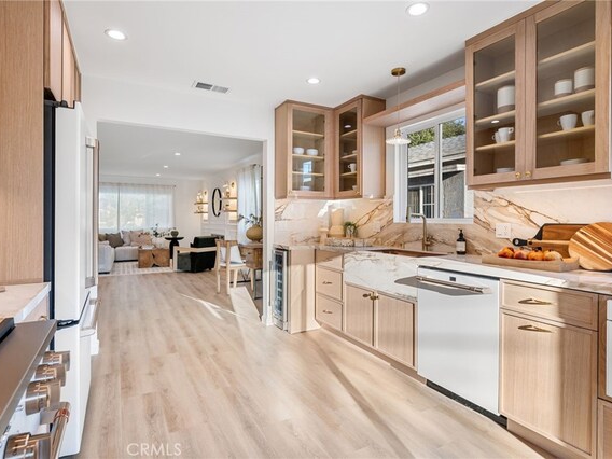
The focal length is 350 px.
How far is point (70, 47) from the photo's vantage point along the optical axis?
2552 millimetres

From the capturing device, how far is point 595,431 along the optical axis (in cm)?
158

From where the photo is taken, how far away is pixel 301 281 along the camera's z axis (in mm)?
3908

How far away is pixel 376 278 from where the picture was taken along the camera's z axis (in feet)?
9.76

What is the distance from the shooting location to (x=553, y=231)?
7.47ft

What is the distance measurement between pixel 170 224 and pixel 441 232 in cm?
991

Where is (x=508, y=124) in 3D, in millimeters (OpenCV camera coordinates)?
(1351, -702, 2324)

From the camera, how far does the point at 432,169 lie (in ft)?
11.0

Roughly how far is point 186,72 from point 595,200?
3.26m

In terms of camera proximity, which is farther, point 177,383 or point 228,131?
point 228,131

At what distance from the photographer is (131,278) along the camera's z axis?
7277 millimetres

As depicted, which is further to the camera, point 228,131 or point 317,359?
point 228,131

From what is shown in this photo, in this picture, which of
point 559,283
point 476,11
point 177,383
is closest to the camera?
point 559,283

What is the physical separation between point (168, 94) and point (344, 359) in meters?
3.08

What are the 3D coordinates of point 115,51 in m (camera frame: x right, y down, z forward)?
(-1.47, -1.38, 2.79)

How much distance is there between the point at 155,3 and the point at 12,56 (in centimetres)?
86

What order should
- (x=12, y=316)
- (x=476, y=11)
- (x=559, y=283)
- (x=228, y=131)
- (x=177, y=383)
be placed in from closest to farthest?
(x=12, y=316)
(x=559, y=283)
(x=476, y=11)
(x=177, y=383)
(x=228, y=131)

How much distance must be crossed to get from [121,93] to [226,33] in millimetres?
1490

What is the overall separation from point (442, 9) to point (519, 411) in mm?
2373

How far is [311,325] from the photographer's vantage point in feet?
13.0

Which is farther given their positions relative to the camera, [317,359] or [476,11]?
[317,359]

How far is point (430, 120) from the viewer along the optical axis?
3.27 meters

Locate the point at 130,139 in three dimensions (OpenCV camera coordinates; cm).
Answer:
(-288, -148, 595)
